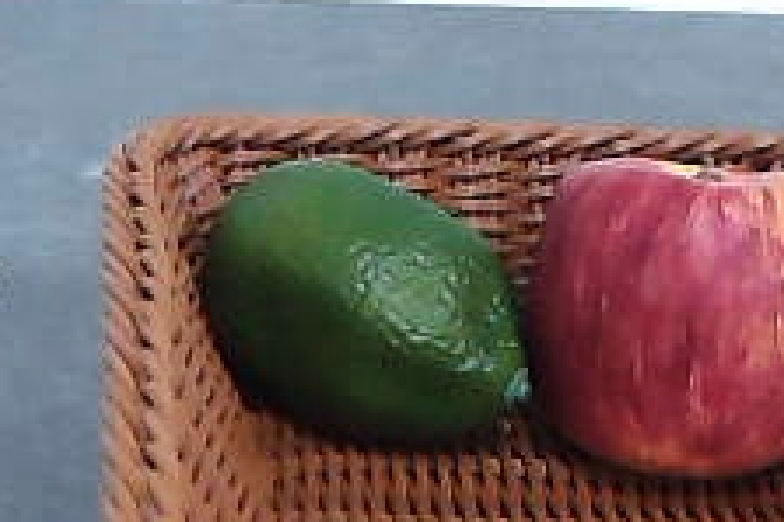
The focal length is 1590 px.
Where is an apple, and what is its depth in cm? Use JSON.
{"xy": [687, 289], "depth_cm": 33.0}
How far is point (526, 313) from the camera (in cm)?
36.4
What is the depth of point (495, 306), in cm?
35.3
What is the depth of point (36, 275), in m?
0.461
